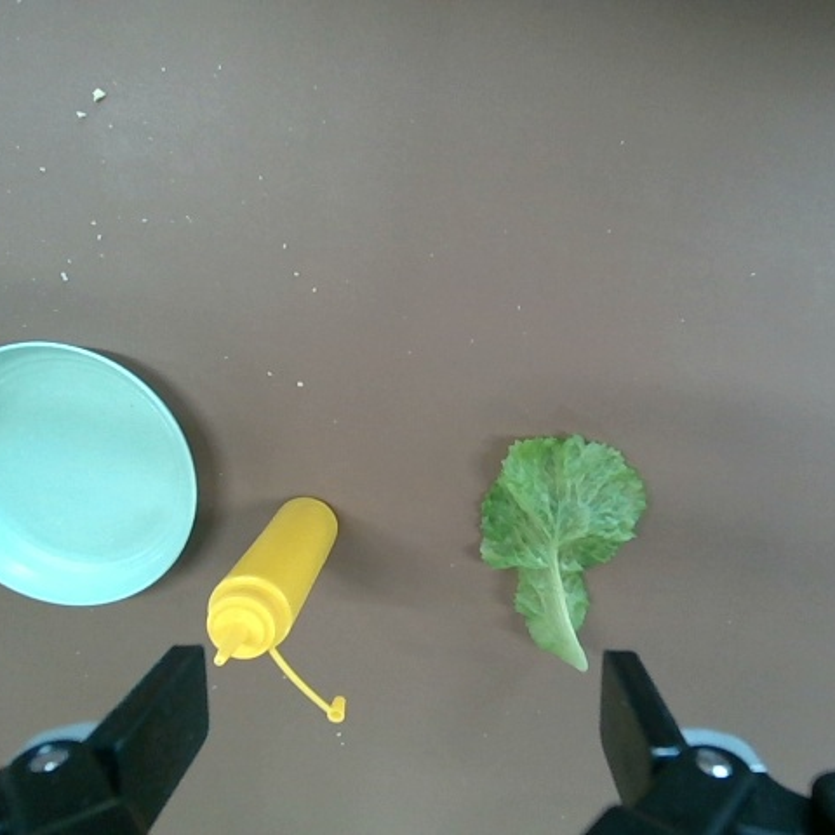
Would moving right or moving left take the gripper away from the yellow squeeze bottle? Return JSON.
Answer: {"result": "right"}
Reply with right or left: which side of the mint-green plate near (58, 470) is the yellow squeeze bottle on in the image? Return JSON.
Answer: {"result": "right"}
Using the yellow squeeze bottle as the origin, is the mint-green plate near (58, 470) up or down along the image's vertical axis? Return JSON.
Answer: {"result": "up"}
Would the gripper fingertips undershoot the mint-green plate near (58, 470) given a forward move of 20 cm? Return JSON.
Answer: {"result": true}
